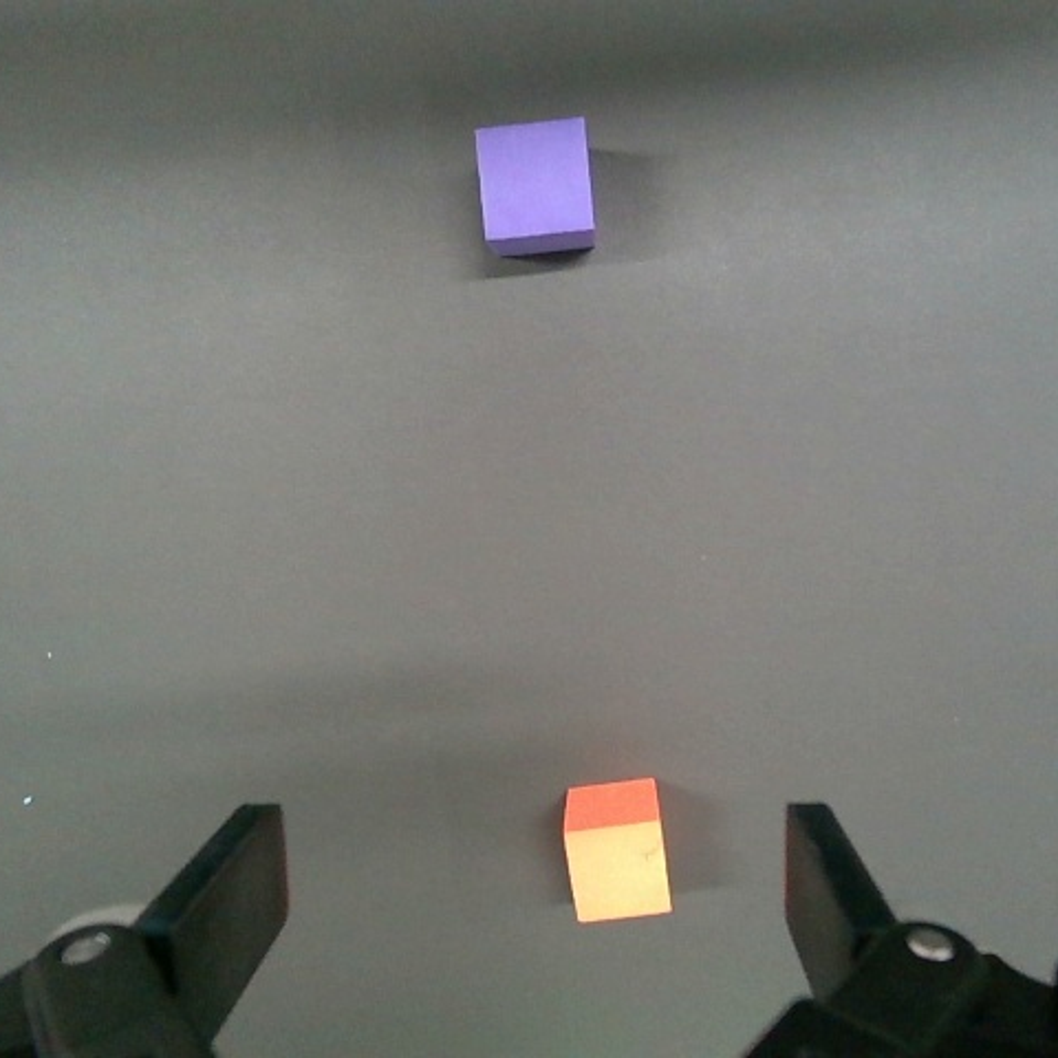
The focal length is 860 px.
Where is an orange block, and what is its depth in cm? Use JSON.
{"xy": [613, 847], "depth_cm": 53.6}
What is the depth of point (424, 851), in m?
0.600
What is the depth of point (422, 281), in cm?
53.8
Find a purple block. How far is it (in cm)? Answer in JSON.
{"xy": [536, 181], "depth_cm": 48.0}
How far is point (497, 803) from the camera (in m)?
0.592
